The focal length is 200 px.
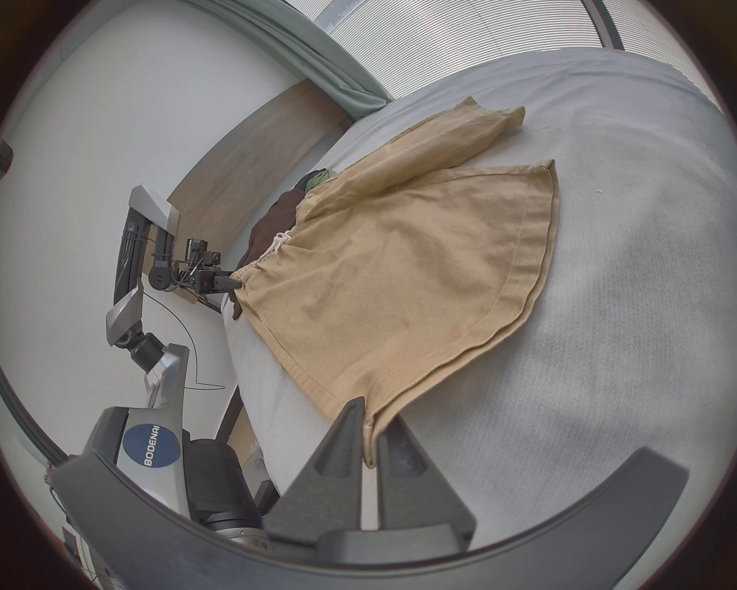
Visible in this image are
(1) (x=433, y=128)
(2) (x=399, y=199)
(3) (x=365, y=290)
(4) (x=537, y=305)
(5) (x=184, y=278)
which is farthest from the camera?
(5) (x=184, y=278)

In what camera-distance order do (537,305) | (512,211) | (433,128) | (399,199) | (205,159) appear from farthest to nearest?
(205,159)
(433,128)
(399,199)
(512,211)
(537,305)

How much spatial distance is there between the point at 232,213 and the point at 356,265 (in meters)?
0.963

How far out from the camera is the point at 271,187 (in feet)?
3.001

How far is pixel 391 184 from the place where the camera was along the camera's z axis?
24.0 cm

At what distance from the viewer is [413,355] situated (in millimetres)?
117

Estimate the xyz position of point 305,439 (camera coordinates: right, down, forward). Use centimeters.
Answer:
(-5.4, 12.5, 14.6)

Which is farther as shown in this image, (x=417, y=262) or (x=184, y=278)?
(x=184, y=278)

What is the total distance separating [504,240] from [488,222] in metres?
0.023

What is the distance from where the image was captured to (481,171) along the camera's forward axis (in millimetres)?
161

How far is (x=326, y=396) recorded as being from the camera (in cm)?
13.8

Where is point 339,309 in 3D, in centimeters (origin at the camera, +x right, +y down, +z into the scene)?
(-2.6, 1.3, 18.8)

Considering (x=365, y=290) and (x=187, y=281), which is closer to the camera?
(x=365, y=290)

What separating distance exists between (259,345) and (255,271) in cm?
15.3

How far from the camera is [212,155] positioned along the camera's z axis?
0.702 metres

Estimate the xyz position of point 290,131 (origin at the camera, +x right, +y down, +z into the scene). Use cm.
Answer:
(-44.6, -94.9, 91.3)

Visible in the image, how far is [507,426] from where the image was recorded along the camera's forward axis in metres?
0.073

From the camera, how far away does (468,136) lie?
0.172 m

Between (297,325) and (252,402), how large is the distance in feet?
0.476

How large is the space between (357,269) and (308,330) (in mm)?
80

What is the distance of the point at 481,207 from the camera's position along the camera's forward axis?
144 mm

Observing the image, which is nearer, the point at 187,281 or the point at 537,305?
the point at 537,305

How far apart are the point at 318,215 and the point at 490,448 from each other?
0.351 metres
